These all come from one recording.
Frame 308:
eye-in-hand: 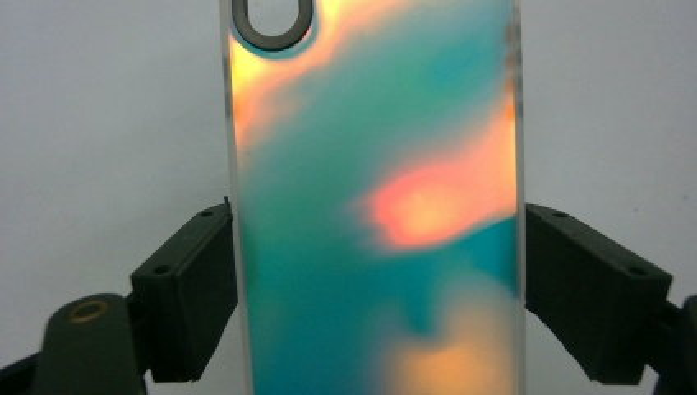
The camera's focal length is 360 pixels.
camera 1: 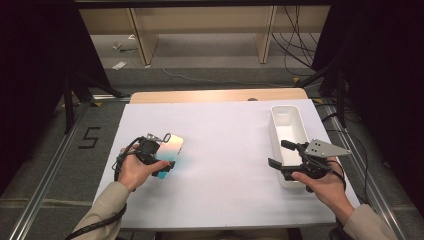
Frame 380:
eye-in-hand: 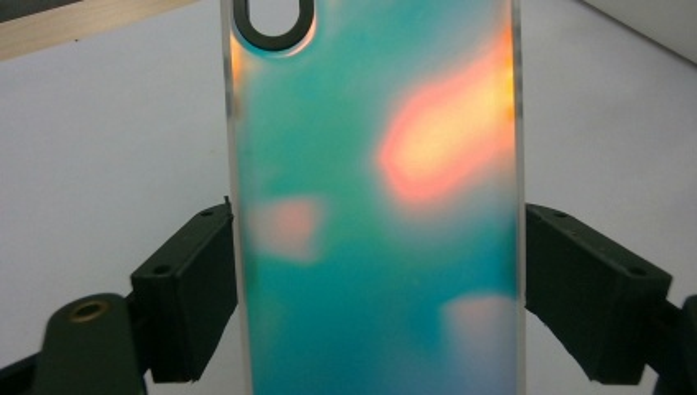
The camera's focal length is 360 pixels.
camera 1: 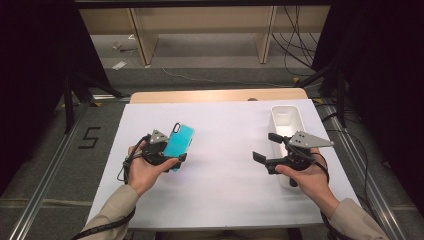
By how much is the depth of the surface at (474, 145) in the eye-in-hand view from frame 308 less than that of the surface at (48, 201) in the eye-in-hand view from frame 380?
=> 116 mm
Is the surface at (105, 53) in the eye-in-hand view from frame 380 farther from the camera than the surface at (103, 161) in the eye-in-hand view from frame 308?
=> Yes
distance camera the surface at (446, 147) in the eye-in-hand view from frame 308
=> About 76 mm
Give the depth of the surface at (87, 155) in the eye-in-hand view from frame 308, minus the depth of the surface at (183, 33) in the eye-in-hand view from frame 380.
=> -132 mm
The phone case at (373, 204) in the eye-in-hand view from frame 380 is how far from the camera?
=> About 77 mm
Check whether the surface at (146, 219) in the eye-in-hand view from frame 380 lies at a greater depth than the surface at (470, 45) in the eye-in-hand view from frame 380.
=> Yes
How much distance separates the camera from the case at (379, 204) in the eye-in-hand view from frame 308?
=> About 76 mm
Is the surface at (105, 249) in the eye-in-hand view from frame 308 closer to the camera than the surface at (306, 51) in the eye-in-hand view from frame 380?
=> No
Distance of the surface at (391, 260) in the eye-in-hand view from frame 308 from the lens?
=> About 77 mm
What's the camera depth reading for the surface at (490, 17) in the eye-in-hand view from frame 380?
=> About 77 mm
